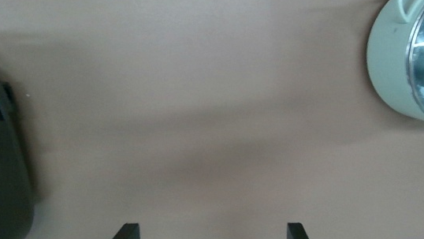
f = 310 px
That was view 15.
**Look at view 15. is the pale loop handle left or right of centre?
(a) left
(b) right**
b

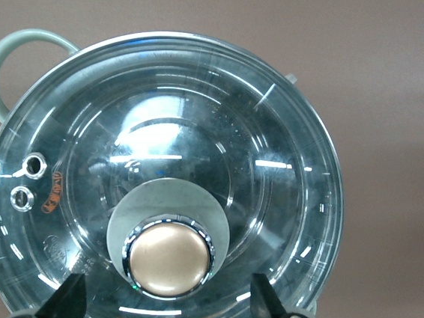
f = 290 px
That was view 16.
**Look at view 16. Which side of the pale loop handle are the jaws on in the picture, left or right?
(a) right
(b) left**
a

